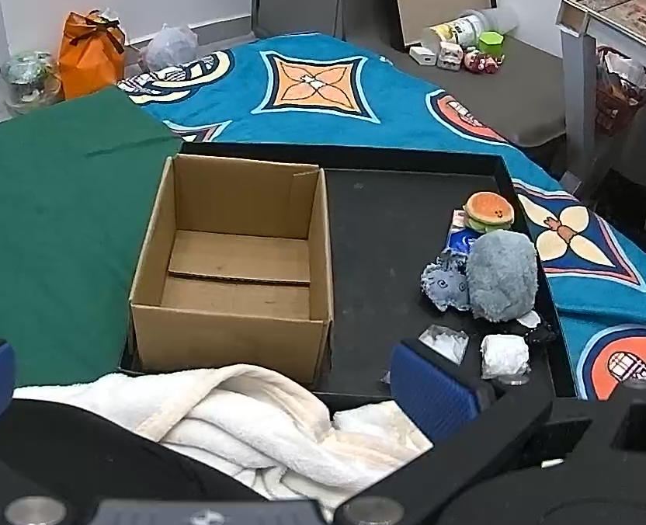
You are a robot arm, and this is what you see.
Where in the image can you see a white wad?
(505, 356)
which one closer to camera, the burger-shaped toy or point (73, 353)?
point (73, 353)
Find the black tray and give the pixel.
(390, 232)
